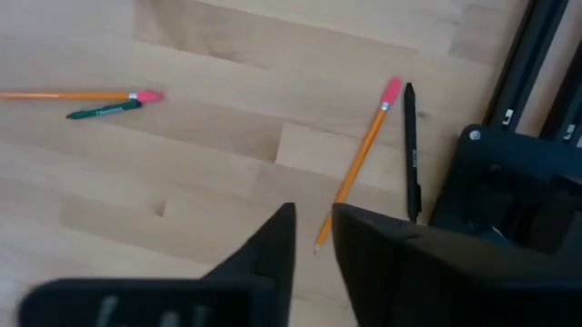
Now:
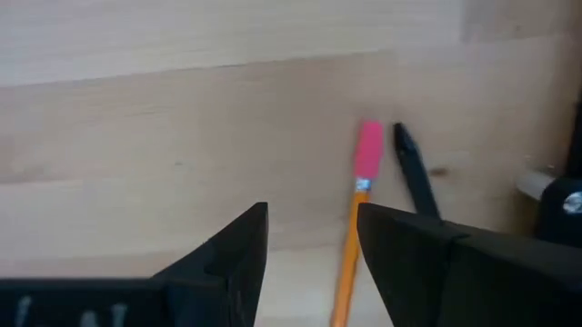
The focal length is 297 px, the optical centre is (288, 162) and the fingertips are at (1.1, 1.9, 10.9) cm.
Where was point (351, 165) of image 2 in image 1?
[381, 96]
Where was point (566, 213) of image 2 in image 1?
[470, 139]
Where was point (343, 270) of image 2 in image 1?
[357, 157]
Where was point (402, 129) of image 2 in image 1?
[410, 86]
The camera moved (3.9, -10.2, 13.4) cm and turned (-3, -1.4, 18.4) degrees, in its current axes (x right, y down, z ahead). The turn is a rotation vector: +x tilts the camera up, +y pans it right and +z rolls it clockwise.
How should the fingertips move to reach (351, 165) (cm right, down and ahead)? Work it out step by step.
Same point in image 1: (381, 96)
Lens distortion: small
Without the rotation = (381, 96) rotated by (3, 1.4, -18.4) degrees = (362, 51)
Parallax in y = 51 - 165 = -114 px
Pixels from centre = 51 - 162 = -111 px
Depth = (focal length × move down - pixels from centre × move ahead) / parallax = (297 × (-10.2) - (-111) × 13.4) / (-114) = (-3029.4 - (-1487.4)) / (-114) = -1542 / (-114) = 13.5 cm
Right of the camera = (x - centre x) × depth / focal length = (351 - 288) × 13.5 / 297 = 2.9 cm
Down from the camera = (y - centre y) × depth / focal length = (165 - 162) × 13.5 / 297 = 0.1 cm
Offset = (right, down, depth) - fingertips = (2.9, 0.1, 13.5) - (1.1, 1.9, 10.9) = (1.8, -1.8, 2.6) cm
Between the fingers? no
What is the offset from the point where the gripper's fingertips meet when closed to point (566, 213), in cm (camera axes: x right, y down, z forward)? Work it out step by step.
Same point in image 1: (470, 139)
Lens distortion: small
Without the rotation = (470, 139) rotated by (3, 1.4, -18.4) degrees = (462, 64)
Parallax in y = 64 - 213 = -149 px
Pixels from centre = 64 - 162 = -98 px
Depth = (focal length × move down - pixels from centre × move ahead) / parallax = (297 × (-10.2) - (-98) × 13.4) / (-149) = (-3029.4 - (-1313.2)) / (-149) = -1716.2 / (-149) = 11.5 cm
Right of the camera = (x - centre x) × depth / focal length = (566 - 288) × 11.5 / 297 = 10.8 cm
Down from the camera = (y - centre y) × depth / focal length = (213 - 162) × 11.5 / 297 = 2.0 cm
Offset = (right, down, depth) - fingertips = (10.8, 2.0, 11.5) - (1.1, 1.9, 10.9) = (9.7, 0.1, 0.6) cm
Between the fingers? no
